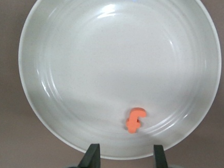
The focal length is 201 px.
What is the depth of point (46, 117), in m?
0.21
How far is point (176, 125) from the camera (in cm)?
22.7
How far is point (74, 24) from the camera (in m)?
0.20
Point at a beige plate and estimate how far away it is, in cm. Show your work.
Pixel: (67, 21)
Edge pixels: (22, 31), (217, 88)
Size in the image = √((217 − 22)² + (88 − 31)²) = 203 px
True size ≈ 19.7 cm
Distance = focal length × true size / size in the image = 201 × 19.7 / 203 = 19.5 cm
